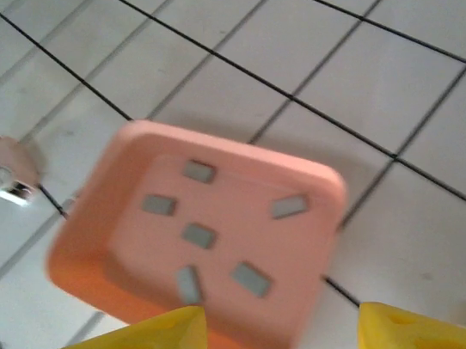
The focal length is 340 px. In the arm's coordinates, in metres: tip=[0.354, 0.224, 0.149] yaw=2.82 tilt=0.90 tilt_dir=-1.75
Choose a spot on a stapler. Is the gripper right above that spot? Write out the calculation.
Stapler: pixel (11, 180)
Where the gripper would land: (318, 338)
Gap right in the picture ≈ -0.250 m
Gap up in the picture ≈ 0.127 m
Picture right, in the arm's axes = (cos(yaw), sin(yaw)) = (cos(2.82), sin(2.82)) = (-0.949, 0.316)
Picture up, in the arm's axes = (-sin(yaw), cos(yaw)) = (-0.316, -0.949)
Move = gap right * picture right + gap up * picture up = -0.250 * (-0.949, 0.316) + 0.127 * (-0.316, -0.949) = (0.197, -0.200) m
Goal = tip + move = (0.354, 0.224) + (0.197, -0.200) = (0.551, 0.024) m
Distance to move = sqrt(0.197^2 + (-0.200)^2) = 0.281 m
Lined up (within 0.02 m)? 0.281 >= 0.02, so no
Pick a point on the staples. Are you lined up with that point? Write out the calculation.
Staples: pixel (198, 236)
Where the gripper would land: (318, 338)
Gap right in the picture ≈ -0.084 m
Gap up in the picture ≈ 0.072 m
Picture right, in the arm's axes = (cos(yaw), sin(yaw)) = (cos(2.82), sin(2.82)) = (-0.949, 0.316)
Picture up, in the arm's axes = (-sin(yaw), cos(yaw)) = (-0.316, -0.949)
Move = gap right * picture right + gap up * picture up = -0.084 * (-0.949, 0.316) + 0.072 * (-0.316, -0.949) = (0.057, -0.095) m
Goal = tip + move = (0.354, 0.224) + (0.057, -0.095) = (0.411, 0.129) m
Distance to move = sqrt(0.057^2 + (-0.095)^2) = 0.111 m
Lined up (within 0.02 m)? 0.111 >= 0.02, so no
